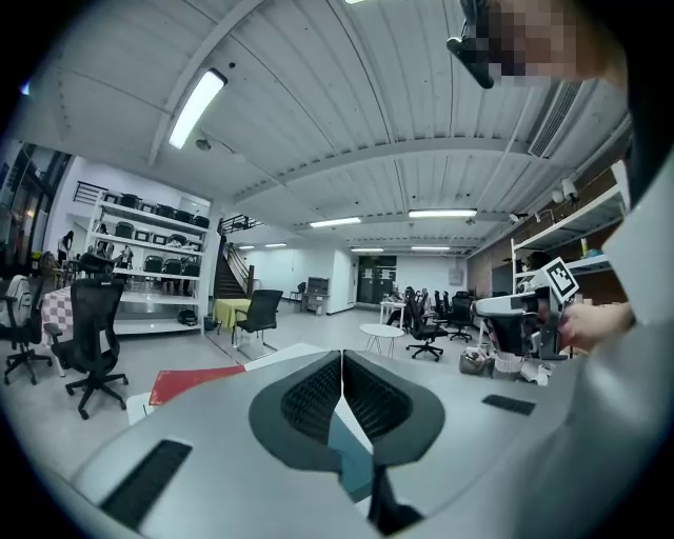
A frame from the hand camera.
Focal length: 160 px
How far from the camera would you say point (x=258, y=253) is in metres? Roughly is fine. 6.0
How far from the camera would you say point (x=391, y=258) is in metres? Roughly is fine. 5.4
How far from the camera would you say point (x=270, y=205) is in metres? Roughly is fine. 3.7
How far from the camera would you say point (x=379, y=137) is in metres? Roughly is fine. 1.6
